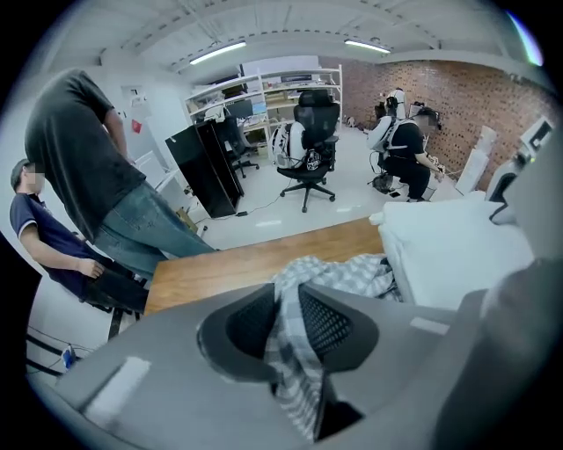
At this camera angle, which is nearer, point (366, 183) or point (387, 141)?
point (387, 141)

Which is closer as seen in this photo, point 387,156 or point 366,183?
point 387,156

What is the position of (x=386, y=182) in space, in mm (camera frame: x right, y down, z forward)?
(1267, -446, 1391)

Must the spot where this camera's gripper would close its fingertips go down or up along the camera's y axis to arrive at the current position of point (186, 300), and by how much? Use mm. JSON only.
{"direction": "down", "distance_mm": 145}

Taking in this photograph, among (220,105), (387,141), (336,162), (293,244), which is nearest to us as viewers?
(293,244)

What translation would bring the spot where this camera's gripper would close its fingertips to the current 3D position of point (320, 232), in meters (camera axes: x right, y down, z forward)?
(0.087, -0.016, 0.233)

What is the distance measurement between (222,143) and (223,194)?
601 millimetres

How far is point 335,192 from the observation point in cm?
154.6

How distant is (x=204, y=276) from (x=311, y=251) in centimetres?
26.9

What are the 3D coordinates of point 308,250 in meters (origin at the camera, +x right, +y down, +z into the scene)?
(0.056, 0.078, 0.308)

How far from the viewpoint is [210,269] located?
29.5 cm

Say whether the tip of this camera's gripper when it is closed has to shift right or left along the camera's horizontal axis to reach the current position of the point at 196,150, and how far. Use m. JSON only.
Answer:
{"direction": "left", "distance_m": 0.778}

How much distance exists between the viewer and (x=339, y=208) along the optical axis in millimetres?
1348

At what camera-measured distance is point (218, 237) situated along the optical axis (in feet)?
4.299

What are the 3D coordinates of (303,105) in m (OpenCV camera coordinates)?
(0.198, -1.165, 1.117)

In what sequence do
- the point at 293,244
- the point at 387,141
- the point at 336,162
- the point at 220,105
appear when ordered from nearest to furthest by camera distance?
the point at 293,244 < the point at 387,141 < the point at 220,105 < the point at 336,162

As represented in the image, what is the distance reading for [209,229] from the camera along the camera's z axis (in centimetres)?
140.3

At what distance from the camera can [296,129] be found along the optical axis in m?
1.003

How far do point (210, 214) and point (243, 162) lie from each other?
4.433 feet

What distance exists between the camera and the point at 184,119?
2.056 metres

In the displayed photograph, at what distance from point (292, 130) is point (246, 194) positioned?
3.425ft

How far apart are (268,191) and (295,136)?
2.788 ft

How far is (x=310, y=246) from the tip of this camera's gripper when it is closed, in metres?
0.214

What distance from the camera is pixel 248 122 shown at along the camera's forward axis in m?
2.280

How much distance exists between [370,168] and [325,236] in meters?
2.167

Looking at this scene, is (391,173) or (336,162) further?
(336,162)

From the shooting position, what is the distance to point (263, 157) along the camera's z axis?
2.642 m
